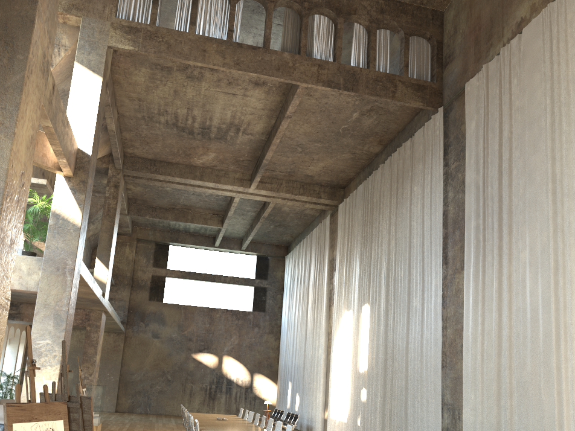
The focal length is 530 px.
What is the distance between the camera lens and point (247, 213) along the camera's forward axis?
24153 millimetres

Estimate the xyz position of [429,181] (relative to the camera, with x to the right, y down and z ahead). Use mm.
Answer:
(3480, -818, 13318)

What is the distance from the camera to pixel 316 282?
21887mm

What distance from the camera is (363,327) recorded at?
1607 cm

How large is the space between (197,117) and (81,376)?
29.3 ft

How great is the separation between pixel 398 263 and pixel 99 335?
32.5 ft

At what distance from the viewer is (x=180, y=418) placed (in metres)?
23.8

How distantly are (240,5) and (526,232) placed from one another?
8586 mm

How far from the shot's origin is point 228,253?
57.2 m

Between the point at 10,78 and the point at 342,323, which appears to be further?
the point at 342,323

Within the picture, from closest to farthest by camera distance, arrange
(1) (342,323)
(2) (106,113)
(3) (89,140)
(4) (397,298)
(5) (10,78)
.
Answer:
(5) (10,78) < (3) (89,140) < (4) (397,298) < (2) (106,113) < (1) (342,323)

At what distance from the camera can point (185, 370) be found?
26170 millimetres

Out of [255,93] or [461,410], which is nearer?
[461,410]

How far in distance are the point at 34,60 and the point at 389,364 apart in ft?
38.4

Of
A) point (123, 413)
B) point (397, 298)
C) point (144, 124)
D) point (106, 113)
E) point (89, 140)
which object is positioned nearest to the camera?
point (89, 140)

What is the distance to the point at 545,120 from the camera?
30.9 ft

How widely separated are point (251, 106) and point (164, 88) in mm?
2381

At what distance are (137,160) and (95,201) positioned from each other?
14.8 feet

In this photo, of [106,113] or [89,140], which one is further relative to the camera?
[106,113]

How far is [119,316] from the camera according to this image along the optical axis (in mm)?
25916

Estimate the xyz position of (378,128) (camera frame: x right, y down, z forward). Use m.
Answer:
(2.65, -2.49, 15.97)

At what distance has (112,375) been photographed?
25.0 metres

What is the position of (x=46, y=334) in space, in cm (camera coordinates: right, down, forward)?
(-466, 228, 997)
